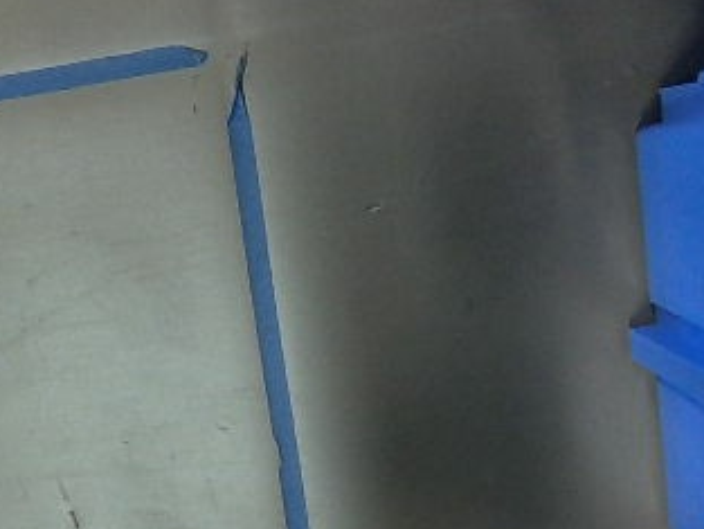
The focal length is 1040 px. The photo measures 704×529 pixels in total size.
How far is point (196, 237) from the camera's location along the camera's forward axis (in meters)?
0.45

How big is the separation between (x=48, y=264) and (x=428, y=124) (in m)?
0.17

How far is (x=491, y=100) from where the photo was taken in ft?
1.45

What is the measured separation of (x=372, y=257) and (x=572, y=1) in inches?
5.06

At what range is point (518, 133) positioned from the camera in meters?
0.44

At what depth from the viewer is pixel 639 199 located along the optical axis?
1.469 ft

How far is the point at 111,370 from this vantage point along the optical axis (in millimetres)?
452

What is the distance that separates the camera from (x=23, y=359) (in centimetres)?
45.1

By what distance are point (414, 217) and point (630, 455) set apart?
140mm

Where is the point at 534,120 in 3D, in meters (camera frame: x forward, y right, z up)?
(0.444, 0.074, 0.058)

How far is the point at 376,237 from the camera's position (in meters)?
0.45

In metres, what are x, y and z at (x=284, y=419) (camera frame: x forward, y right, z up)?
(0.456, -0.030, -0.068)

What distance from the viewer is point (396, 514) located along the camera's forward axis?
18.15 inches

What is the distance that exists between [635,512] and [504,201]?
0.15 metres

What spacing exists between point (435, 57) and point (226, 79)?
0.09 m

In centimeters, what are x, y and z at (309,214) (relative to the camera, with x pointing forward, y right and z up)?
(44.6, -1.8, 2.1)

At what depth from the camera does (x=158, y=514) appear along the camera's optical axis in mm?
459

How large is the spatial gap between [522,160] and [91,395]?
0.21m
